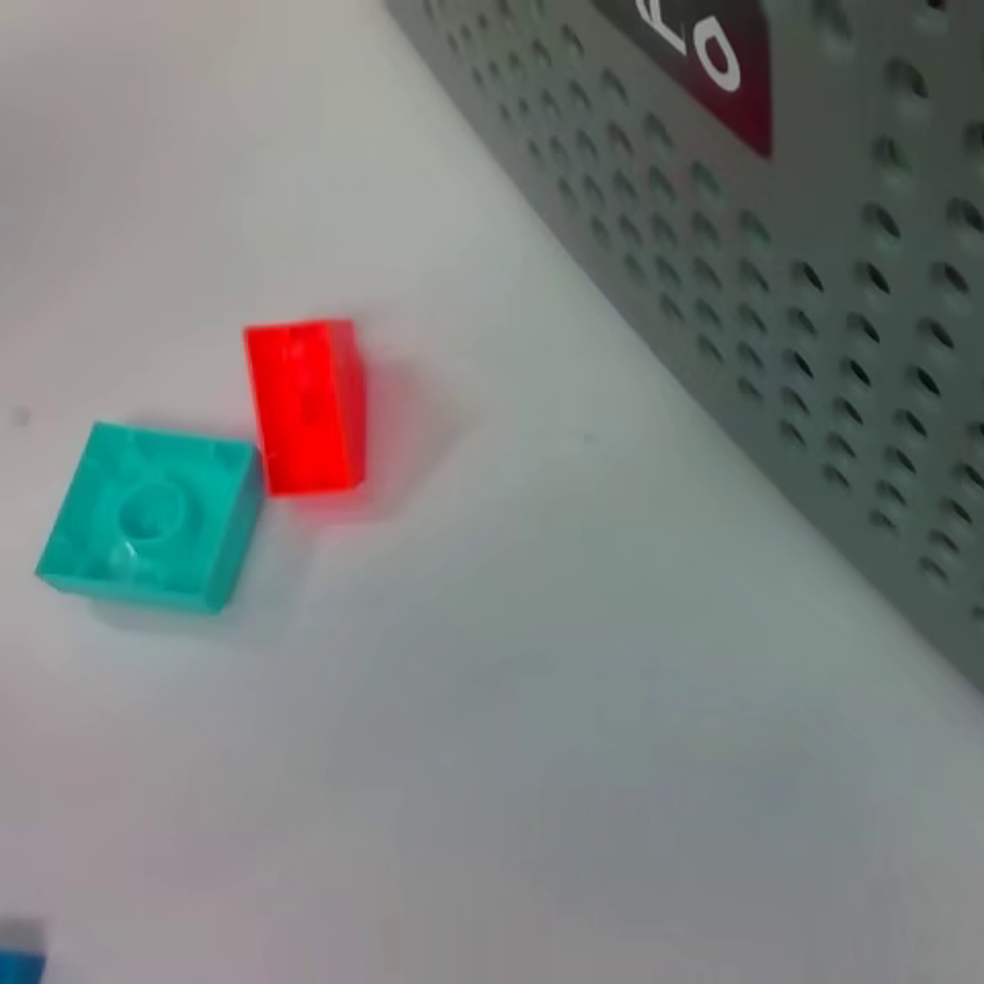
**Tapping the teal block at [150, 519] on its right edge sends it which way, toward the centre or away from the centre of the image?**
away from the centre

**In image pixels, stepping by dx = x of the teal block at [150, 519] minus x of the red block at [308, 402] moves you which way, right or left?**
left

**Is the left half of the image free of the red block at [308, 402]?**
no

